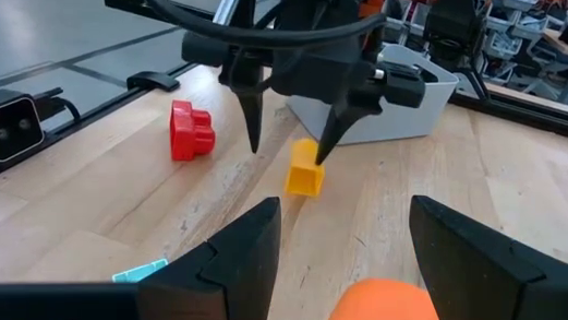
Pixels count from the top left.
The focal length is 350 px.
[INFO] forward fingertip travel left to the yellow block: 19.1 centimetres.
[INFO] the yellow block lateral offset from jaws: Left 1.4 centimetres.
